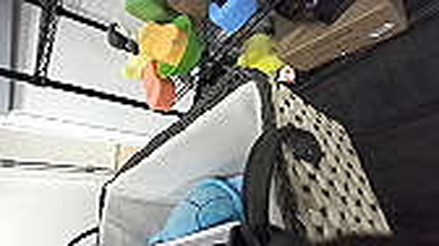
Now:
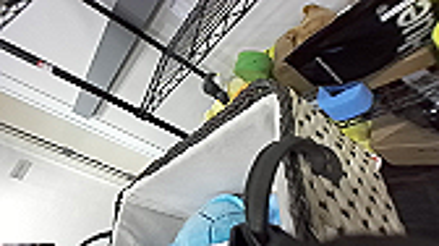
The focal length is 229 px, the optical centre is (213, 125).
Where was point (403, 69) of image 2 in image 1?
out of view
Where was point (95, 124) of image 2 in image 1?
[18, 120]
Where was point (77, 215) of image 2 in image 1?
[41, 225]
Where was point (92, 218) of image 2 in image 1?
[61, 222]
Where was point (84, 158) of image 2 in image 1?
[30, 165]
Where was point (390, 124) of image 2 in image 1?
[291, 30]
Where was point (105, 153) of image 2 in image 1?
[52, 153]
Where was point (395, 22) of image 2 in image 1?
out of view
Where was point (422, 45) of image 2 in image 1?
out of view
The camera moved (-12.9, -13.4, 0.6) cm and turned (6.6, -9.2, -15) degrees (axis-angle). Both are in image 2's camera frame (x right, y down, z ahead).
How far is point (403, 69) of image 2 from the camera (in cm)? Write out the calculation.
Same point in image 1: out of view, so can't triangulate
Depth ≈ 51.0 cm
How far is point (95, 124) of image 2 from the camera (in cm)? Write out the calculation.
Same point in image 1: (18, 120)
Lens distortion: small
Corrected for the turn = (18, 120) rotated by (-6.6, 9.2, 15) degrees = (79, 105)
Shift in y = 105 - 124 = -19 px
Pixels from centre = 105 - 125 = -20 px
Depth = (focal length × move down - pixels from centre × move ahead) / shift = (229 × (-13.4) - (-20) × 0.6) / (-19) = (-3068.6 - (-12)) / (-19) = -3056.6 / (-19) = 160.9 cm
